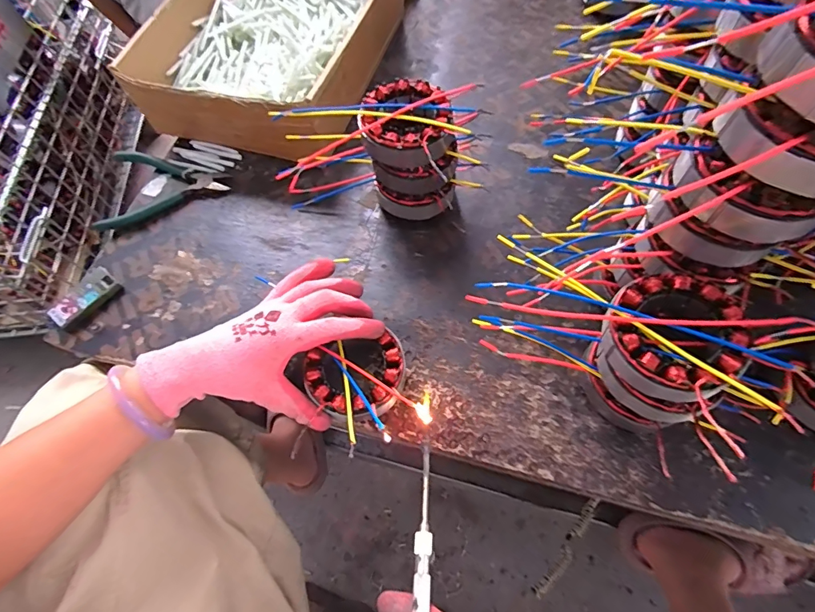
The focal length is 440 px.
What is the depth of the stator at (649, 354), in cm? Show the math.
Edge pixels: (599, 342), (750, 342)
Real span across the view ≈ 10.5 cm
Span in pixels = 750 - 599 = 151 px
Depth = focal length * real span / span in pixels = 440 * 10.5 / 151 = 30.6 cm
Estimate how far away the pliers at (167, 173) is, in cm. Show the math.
Edge pixels: (92, 228), (221, 182)
Real span across the view ≈ 16.4 cm
Span in pixels = sqrt((221 - 92)^2 + (228 - 182)^2) = 137 px
Depth = focal length * real span / span in pixels = 440 * 16.4 / 137 = 52.7 cm
